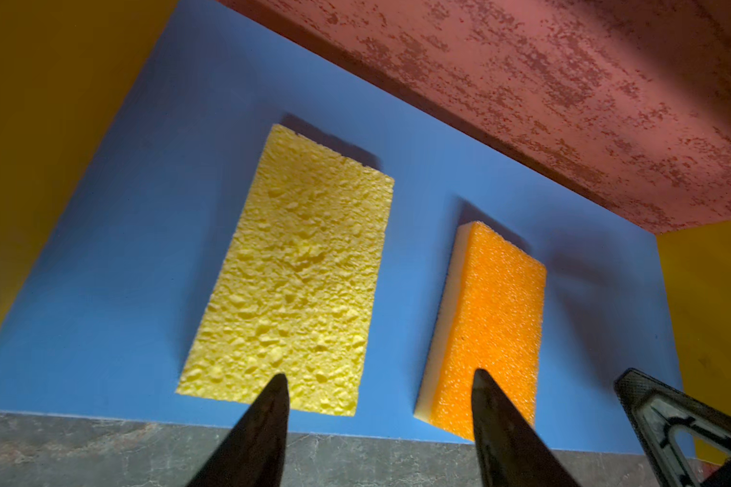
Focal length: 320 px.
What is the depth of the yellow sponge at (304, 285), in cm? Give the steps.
Real span ≈ 7.4 cm
Edges: (226, 258), (371, 309)
Span in the image = √((371 - 226)² + (309 - 258)²) = 154 px
Depth = focal length × real span / span in the image = 320 × 7.4 / 154 = 15.4 cm
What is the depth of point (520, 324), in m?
0.208
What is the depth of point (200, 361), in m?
0.128
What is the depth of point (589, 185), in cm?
39.5
